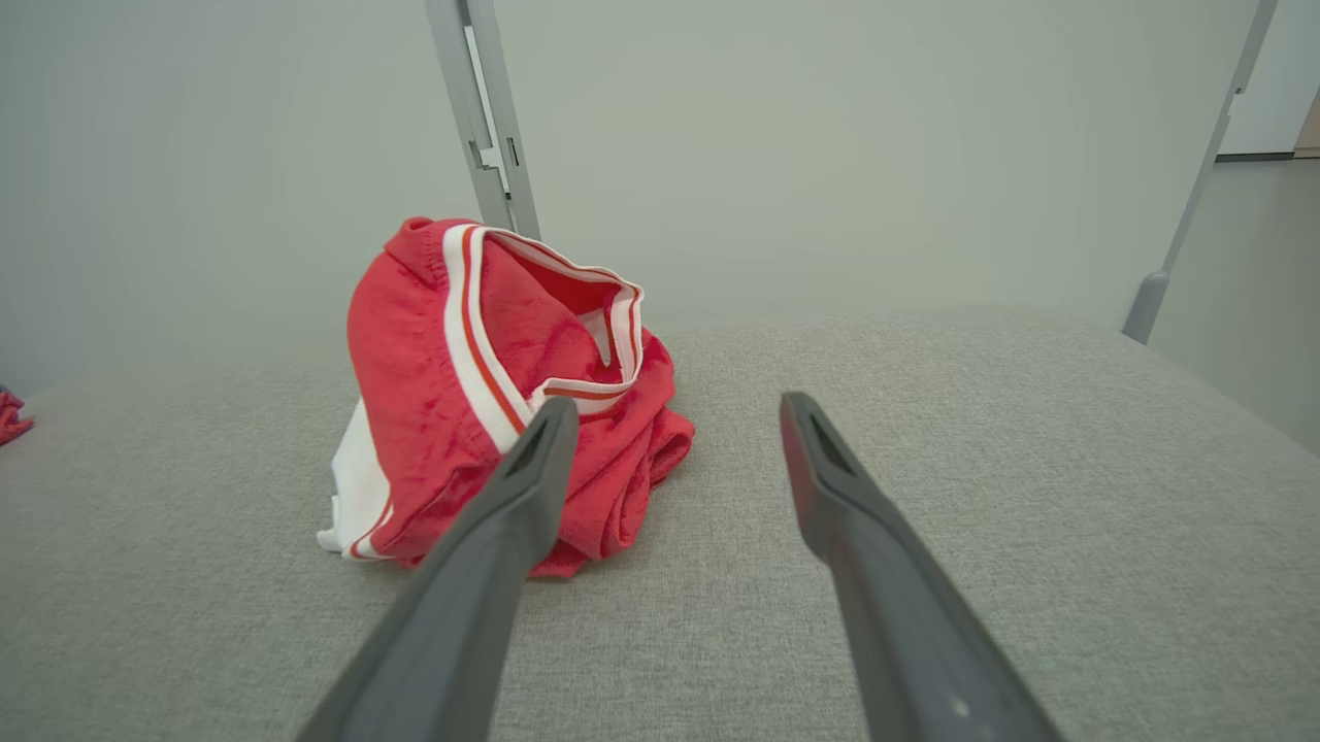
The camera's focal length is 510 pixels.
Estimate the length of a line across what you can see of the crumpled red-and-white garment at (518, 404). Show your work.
True size ≈ 15.1 cm
Edges: (358, 382), (694, 429)
Size in pixels = √((694 - 358)² + (429 - 382)²) = 339 px
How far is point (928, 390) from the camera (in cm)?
32.8
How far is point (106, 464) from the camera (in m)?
0.329
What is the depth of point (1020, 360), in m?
0.357
